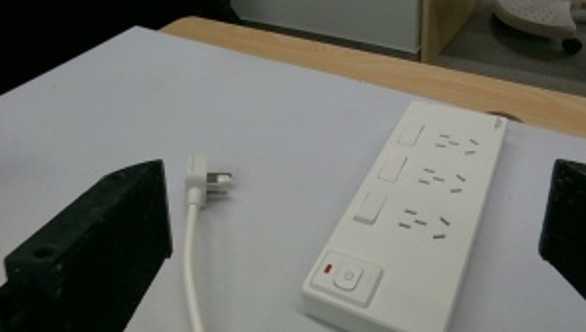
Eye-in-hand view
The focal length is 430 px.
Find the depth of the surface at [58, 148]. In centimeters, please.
45.7 centimeters
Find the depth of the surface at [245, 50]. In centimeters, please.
61.0 centimeters
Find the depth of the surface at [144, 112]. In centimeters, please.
48.8 centimeters
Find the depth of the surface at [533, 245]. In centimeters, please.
28.7 centimeters
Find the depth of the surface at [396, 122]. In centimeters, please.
40.9 centimeters
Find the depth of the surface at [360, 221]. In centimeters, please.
29.2 centimeters
